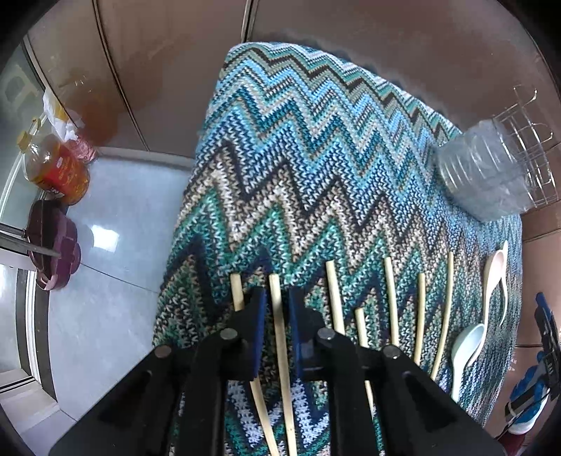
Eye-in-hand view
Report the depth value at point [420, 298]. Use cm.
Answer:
It's 14.2 cm away.
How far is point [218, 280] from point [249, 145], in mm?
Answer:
About 84 mm apart.
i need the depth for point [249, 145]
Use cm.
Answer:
12.7 cm or so.
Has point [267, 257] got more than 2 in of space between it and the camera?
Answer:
yes
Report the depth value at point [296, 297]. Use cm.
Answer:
10.6 cm from the camera.
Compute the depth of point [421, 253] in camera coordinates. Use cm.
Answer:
Estimated at 15.4 cm.
